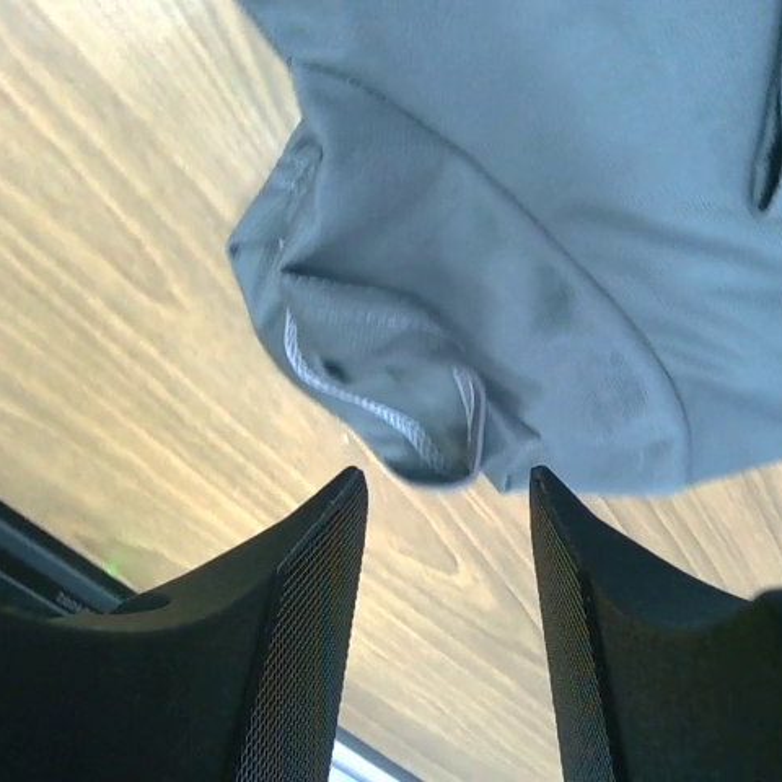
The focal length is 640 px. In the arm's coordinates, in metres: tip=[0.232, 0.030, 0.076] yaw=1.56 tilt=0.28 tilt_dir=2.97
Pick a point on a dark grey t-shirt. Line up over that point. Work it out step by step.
Dark grey t-shirt: pixel (655, 245)
Going straight down, the gripper lands at: (441, 368)
Offset right in the picture ≈ 0.065 m
Offset up in the picture ≈ 0.030 m
Picture right, in the arm's axes = (cos(yaw), sin(yaw)) = (cos(1.56), sin(1.56)) = (0.011, 1.000)
Picture up, in the arm's axes = (-sin(yaw), cos(yaw)) = (-1.000, 0.011)
Move = offset right · picture right + offset up · picture up = 0.065 · (0.011, 1.000) + 0.030 · (-1.000, 0.011) = (-0.029, 0.065) m
Goal = tip + move = (0.232, 0.030) + (-0.029, 0.065) = (0.203, 0.095) m
Length of the move = √((-0.029)² + 0.065²) = 0.071 m
Lined up before moving (within 0.02 m)? 0.071 ≥ 0.02, so no
